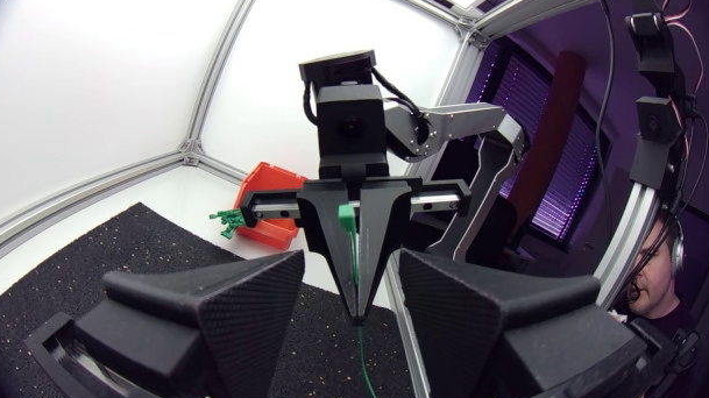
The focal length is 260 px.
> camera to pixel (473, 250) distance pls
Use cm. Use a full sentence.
In camera coordinates, pixel (473, 250) has a depth of 133.7 cm.
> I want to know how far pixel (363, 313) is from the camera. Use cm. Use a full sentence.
The distance between the lens and pixel (363, 313) is 11.1 cm.
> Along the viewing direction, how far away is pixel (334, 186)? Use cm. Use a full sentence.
The range from the camera to pixel (334, 186) is 17.0 cm.
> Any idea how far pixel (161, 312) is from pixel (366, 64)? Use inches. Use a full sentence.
The actual distance between pixel (161, 312) and pixel (366, 64) is close to 8.3 in.
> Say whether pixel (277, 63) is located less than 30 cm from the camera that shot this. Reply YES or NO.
NO
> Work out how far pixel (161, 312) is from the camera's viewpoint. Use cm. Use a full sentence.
The z-distance from the camera to pixel (161, 312) is 3.1 cm.
